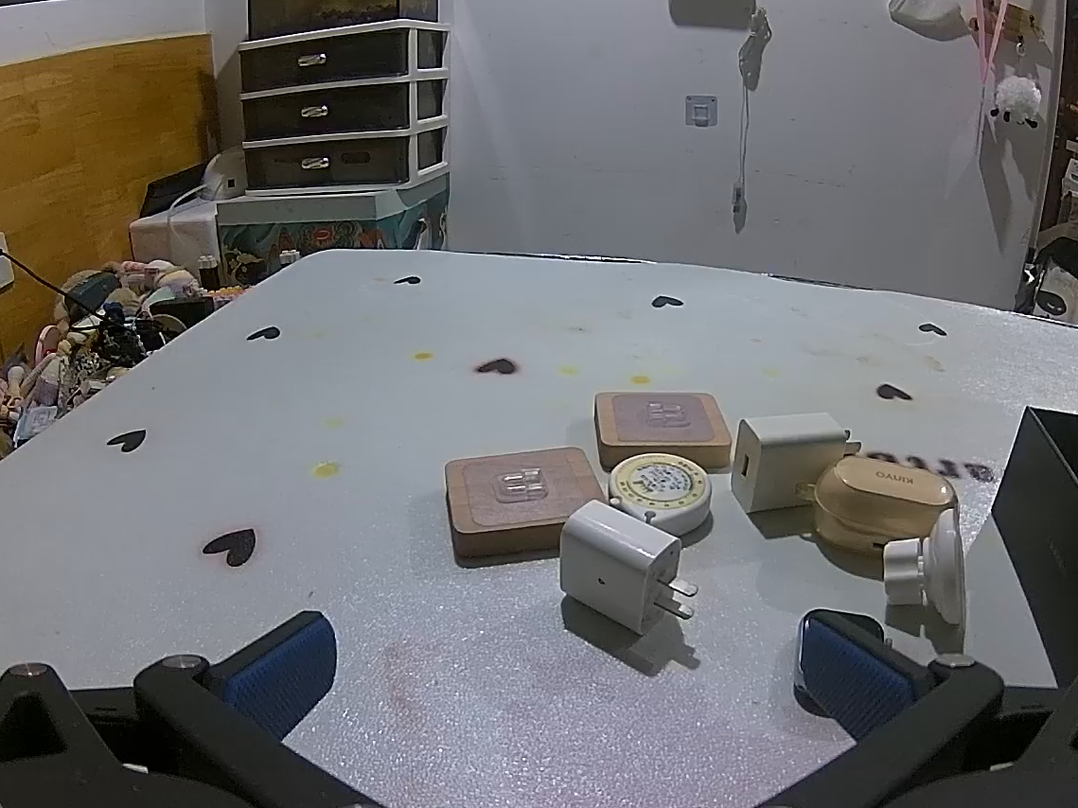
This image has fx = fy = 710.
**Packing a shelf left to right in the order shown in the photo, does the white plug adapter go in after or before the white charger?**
Before.

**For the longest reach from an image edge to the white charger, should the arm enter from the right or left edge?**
Left.

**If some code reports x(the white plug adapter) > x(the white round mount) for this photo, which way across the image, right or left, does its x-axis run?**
Left.

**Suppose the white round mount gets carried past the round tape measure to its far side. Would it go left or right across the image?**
Left.

